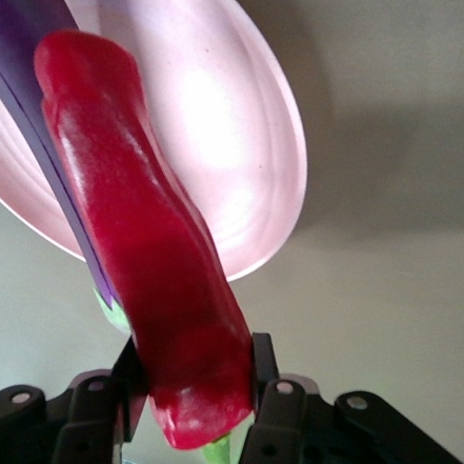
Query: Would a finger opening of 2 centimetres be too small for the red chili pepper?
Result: yes
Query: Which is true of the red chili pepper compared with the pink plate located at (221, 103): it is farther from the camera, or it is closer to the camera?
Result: closer
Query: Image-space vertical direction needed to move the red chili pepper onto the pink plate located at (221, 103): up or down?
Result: up
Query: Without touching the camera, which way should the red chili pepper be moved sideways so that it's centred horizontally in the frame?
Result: right
